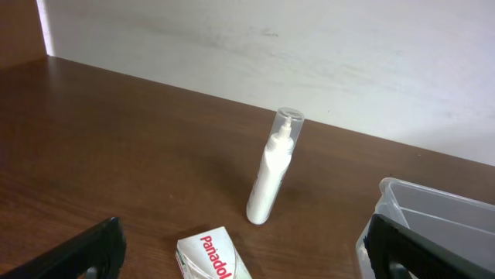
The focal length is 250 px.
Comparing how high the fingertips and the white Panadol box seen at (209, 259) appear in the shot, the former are higher.
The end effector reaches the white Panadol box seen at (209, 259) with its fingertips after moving 35 millimetres left, 125 millimetres down and 86 millimetres forward.
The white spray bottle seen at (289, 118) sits 256 millimetres from the camera.
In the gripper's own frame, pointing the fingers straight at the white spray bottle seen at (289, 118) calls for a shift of 42 millimetres right and 21 millimetres down.
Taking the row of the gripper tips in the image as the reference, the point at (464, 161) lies above it.
